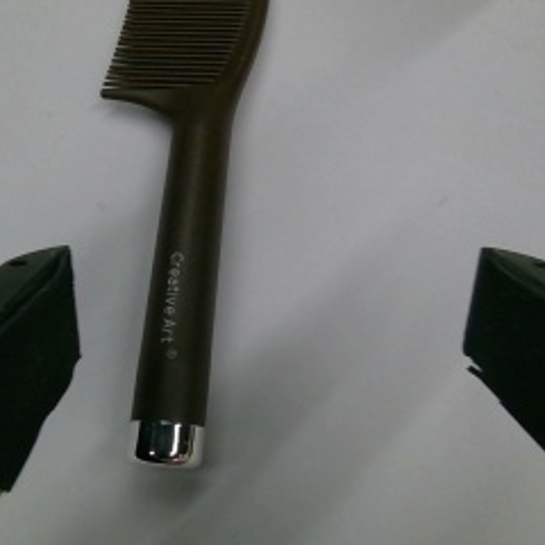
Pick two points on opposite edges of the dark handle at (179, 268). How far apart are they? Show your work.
Actual span: about 1.7 cm
Edges: (154, 267), (217, 272)
Span in the image = sqrt((217 - 154)^2 + (272 - 267)^2) = 63 px
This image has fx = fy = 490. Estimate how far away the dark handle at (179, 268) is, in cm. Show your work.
Distance = focal length * actual span / span in the image = 490 * 1.7 / 63 = 13.2 cm
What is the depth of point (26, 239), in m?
0.153
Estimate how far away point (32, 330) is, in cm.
8.0
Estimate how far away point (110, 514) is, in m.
0.129
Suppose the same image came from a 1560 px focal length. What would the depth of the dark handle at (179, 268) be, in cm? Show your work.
Distance = focal length * actual span / span in the image = 1560 * 1.7 / 63 = 42.1 cm
